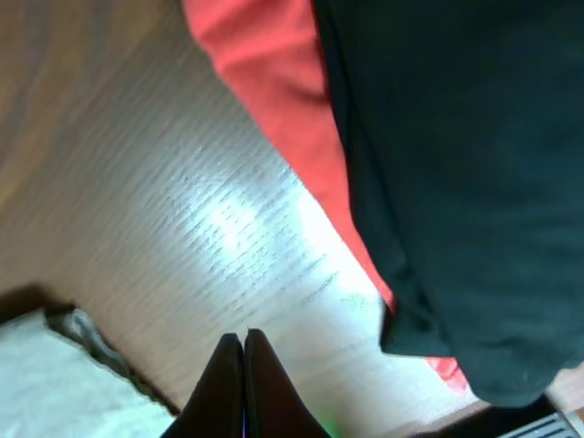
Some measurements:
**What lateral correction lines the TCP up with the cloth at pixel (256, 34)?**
right 0.006 metres

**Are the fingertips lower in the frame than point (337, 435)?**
no

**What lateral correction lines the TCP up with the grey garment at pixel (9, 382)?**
left 0.158 metres

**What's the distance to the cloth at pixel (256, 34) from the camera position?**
0.152 metres

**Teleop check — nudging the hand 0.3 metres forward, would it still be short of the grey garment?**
no

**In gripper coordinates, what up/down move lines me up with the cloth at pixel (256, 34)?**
up 0.072 metres

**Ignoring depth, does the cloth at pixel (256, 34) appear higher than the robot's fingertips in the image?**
yes

